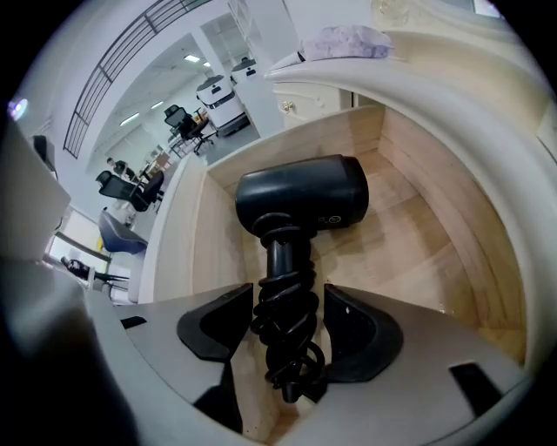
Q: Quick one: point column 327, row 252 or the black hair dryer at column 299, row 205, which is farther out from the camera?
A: Point column 327, row 252 is further.
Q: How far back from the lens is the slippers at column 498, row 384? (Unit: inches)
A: I don't see any slippers in this image.
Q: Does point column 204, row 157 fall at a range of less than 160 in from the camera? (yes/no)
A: yes
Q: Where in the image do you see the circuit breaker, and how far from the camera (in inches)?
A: I don't see any circuit breaker in this image.
